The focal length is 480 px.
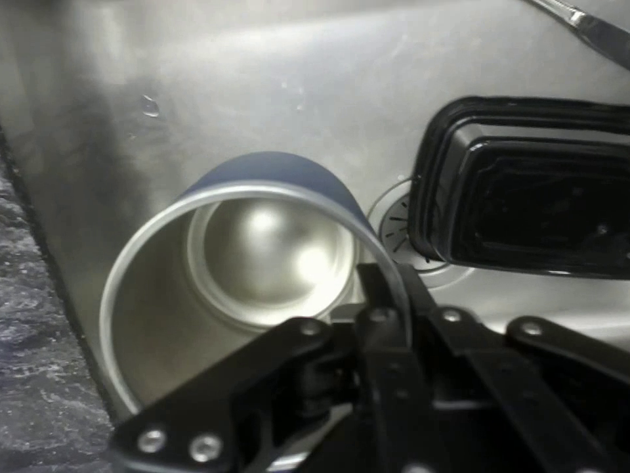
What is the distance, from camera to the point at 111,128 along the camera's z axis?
0.384 metres

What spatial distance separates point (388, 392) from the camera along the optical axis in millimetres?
90

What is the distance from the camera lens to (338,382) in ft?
0.407

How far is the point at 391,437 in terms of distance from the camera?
0.250ft

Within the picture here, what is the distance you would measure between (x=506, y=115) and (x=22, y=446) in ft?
1.526

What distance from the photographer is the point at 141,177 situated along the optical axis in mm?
409

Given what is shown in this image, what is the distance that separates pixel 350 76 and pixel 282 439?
0.314 meters

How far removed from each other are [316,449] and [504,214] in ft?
1.050

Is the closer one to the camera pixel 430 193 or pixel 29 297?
pixel 29 297

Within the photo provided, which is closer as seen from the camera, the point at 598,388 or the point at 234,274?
the point at 598,388

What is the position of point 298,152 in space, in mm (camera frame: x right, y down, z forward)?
(-14, -70, 401)

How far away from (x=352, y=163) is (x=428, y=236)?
0.089 meters

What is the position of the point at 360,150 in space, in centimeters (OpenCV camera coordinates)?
(3.7, -7.2, 40.1)

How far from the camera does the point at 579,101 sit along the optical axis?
0.379m

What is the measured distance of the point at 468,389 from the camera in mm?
107

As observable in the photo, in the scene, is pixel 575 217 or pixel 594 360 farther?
pixel 575 217

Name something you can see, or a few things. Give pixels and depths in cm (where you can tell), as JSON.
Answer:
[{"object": "knife", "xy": [624, 52], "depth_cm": 36.3}, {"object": "drain", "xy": [394, 229], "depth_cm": 43.3}, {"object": "cup", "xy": [257, 262]}, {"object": "black container", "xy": [562, 196], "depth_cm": 35.8}]

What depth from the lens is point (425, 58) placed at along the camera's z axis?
1.206 ft
